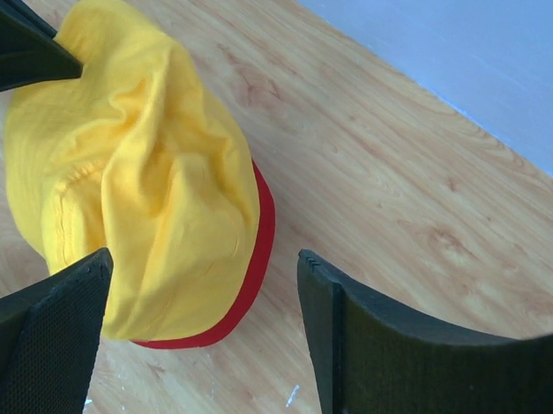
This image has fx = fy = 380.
1. Should the end effector go left or right so it's aligned with the yellow hat at (131, 181)?
left
2. From the tips of the fingers, how far forward along the approach axis is the yellow hat at (131, 181)?
approximately 5.6 centimetres
